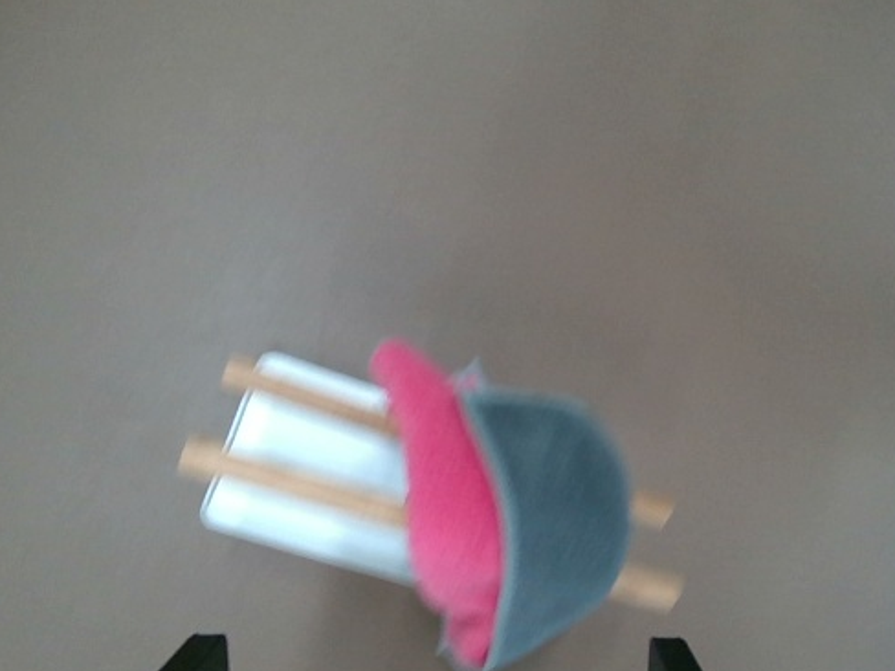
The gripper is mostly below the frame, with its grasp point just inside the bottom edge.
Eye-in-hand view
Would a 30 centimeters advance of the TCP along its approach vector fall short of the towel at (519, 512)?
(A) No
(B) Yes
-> (A)
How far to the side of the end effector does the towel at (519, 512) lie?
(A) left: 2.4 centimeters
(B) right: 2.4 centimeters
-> (B)
